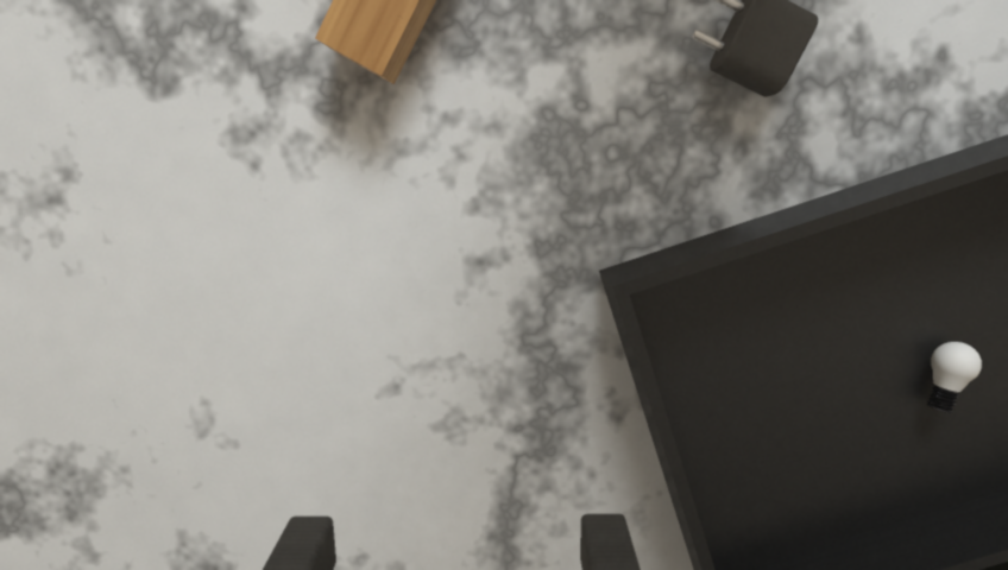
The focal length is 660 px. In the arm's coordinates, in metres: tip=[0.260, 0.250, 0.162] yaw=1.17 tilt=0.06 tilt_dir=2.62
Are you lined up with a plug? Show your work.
Plug: pixel (761, 43)
Spot straight below the gripper: (486, 295)
Error right in the picture: about 0.125 m
Error up in the picture: about 0.119 m
Picture right, in the arm's axes = (cos(yaw), sin(yaw)) = (cos(1.17), sin(1.17)) = (0.390, 0.921)
Picture up, in the arm's axes = (-sin(yaw), cos(yaw)) = (-0.921, 0.390)
Move = error right * picture right + error up * picture up = 0.125 * (0.390, 0.921) + 0.119 * (-0.921, 0.390) = (-0.061, 0.162) m
Goal = tip + move = (0.260, 0.250) + (-0.061, 0.162) = (0.199, 0.412) m
Length of the move = sqrt((-0.061)^2 + 0.162^2) = 0.173 m
Lined up (within 0.02 m)? 0.173 >= 0.02, so no
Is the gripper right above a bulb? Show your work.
Bulb: pixel (952, 373)
Spot straight below the gripper: (486, 295)
Error right in the picture: about 0.232 m
Error up in the picture: about -0.037 m
Picture right, in the arm's axes = (cos(yaw), sin(yaw)) = (cos(1.17), sin(1.17)) = (0.390, 0.921)
Picture up, in the arm's axes = (-sin(yaw), cos(yaw)) = (-0.921, 0.390)
Move = error right * picture right + error up * picture up = 0.232 * (0.390, 0.921) + (-0.037) * (-0.921, 0.390) = (0.125, 0.199) m
Goal = tip + move = (0.260, 0.250) + (0.125, 0.199) = (0.385, 0.449) m
Length of the move = sqrt(0.125^2 + 0.199^2) = 0.235 m
Lined up (within 0.02 m)? 0.235 >= 0.02, so no
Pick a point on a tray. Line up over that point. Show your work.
Tray: pixel (832, 374)
Spot straight below the gripper: (486, 295)
Error right in the picture: about 0.181 m
Error up in the picture: about -0.044 m
Picture right, in the arm's axes = (cos(yaw), sin(yaw)) = (cos(1.17), sin(1.17)) = (0.390, 0.921)
Picture up, in the arm's axes = (-sin(yaw), cos(yaw)) = (-0.921, 0.390)
Move = error right * picture right + error up * picture up = 0.181 * (0.390, 0.921) + (-0.044) * (-0.921, 0.390) = (0.111, 0.150) m
Goal = tip + move = (0.260, 0.250) + (0.111, 0.150) = (0.371, 0.400) m
Length of the move = sqrt(0.111^2 + 0.150^2) = 0.187 m
Lined up to begin with (within 0.02 m)? 0.187 >= 0.02, so no
